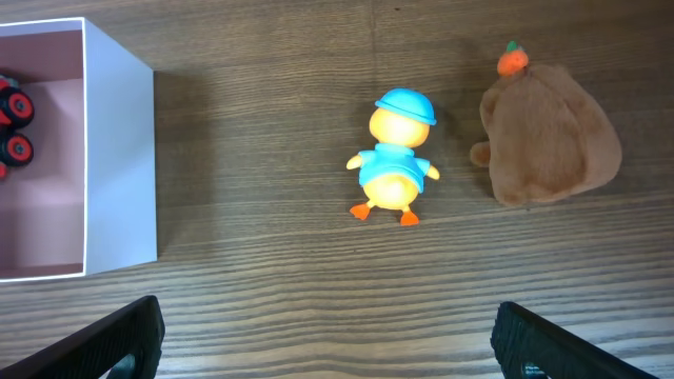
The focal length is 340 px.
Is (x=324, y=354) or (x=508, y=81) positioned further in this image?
(x=324, y=354)

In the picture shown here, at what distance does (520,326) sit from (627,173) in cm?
32.7

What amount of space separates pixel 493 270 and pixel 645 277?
5.31 inches

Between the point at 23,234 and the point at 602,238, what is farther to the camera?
the point at 23,234

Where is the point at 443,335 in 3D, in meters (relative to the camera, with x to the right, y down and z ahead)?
(0.099, 0.133, 0.307)

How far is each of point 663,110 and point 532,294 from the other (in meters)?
0.213

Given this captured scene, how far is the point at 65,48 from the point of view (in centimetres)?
28.5

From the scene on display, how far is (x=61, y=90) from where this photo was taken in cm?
34.2

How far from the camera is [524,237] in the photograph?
0.312m

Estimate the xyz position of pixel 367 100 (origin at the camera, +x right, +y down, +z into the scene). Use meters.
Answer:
(0.032, -0.085, 0.329)

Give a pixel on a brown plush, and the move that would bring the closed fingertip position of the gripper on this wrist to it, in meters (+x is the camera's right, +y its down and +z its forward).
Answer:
[548, 133], offset (0.153, -0.074, 0.147)

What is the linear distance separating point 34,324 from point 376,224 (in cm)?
33.9

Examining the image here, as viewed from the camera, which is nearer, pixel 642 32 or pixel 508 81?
pixel 508 81

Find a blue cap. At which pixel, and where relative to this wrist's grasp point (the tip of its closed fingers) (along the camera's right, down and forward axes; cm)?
[407, 104], offset (6.0, -10.3, 18.3)

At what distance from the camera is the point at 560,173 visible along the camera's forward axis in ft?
0.805

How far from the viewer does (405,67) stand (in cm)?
33.1

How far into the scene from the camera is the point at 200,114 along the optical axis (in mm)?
335

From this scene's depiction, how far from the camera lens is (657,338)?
300mm

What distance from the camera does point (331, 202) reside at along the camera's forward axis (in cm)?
32.2
